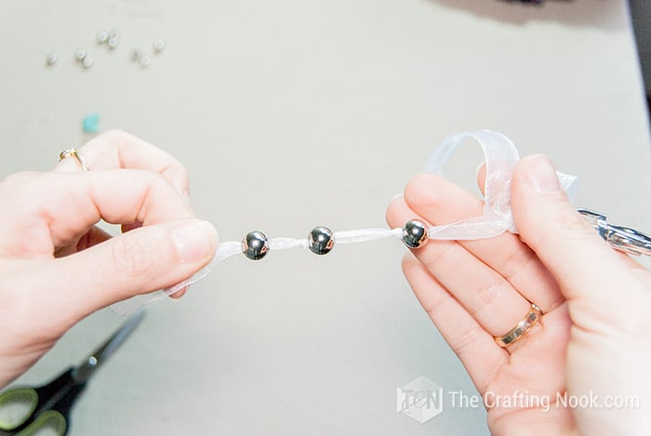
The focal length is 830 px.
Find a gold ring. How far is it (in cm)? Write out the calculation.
Location: (521, 327)
Edges: (500, 346), (539, 310)
Span in the image = √((539 − 500)² + (346 − 310)²) = 53 px
True span ≈ 1.9 cm
Distance from the camera = focal length × true span / span in the image = 830 × 1.9 / 53 = 29.8 cm
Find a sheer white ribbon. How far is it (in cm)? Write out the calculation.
Location: (454, 231)
Edges: (115, 305), (577, 178)
Span in the image = √((577 − 115)² + (305 − 178)²) = 479 px
True span ≈ 17.0 cm
Distance from the camera = focal length × true span / span in the image = 830 × 17.0 / 479 = 29.5 cm
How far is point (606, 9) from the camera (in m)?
0.409
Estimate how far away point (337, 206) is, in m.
0.352
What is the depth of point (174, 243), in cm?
26.4
